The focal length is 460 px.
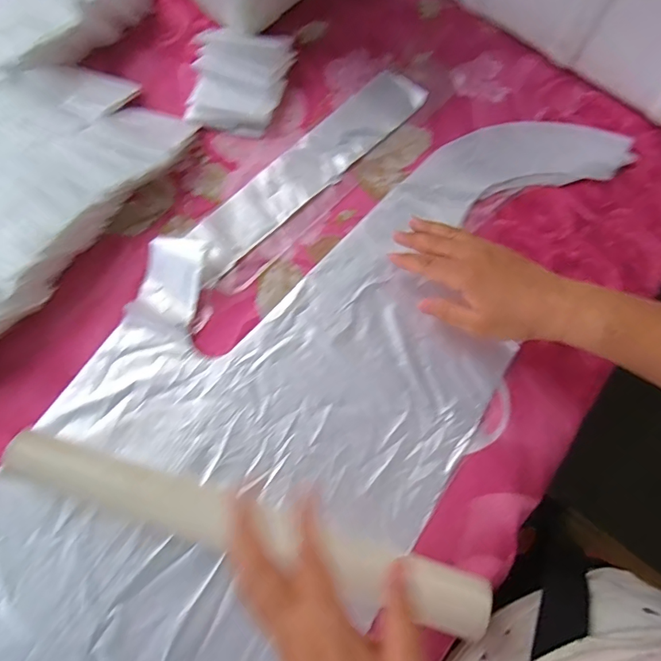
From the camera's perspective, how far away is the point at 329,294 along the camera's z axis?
0.419 metres

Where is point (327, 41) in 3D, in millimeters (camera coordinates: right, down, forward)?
(-4, -321, 512)

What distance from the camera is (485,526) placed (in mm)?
360

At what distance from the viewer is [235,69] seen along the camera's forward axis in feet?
1.528

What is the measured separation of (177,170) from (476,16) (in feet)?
1.207

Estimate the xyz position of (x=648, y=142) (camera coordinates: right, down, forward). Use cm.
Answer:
(32.5, -19.2, 47.1)

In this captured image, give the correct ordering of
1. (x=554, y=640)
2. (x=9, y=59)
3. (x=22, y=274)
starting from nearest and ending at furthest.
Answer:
(x=554, y=640) → (x=22, y=274) → (x=9, y=59)

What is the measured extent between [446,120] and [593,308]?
0.262m

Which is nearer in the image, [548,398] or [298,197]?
[548,398]

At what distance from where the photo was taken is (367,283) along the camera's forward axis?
423 millimetres

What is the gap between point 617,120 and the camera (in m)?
0.484

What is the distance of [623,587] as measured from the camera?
38.5 centimetres

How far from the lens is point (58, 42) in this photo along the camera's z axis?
45.2 centimetres

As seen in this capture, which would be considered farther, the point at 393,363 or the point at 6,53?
the point at 6,53

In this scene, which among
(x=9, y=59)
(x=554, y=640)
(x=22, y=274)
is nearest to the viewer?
(x=554, y=640)

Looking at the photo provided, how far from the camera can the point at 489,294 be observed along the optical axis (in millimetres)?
349

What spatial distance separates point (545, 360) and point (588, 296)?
0.269ft

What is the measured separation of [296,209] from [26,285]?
24.1cm

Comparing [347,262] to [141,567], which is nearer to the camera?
[141,567]

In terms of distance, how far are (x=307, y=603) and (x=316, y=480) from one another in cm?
13.4

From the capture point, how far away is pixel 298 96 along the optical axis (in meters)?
0.482

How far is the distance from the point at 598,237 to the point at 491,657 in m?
0.370

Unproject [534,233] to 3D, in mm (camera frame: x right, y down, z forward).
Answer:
(196, -93, 443)
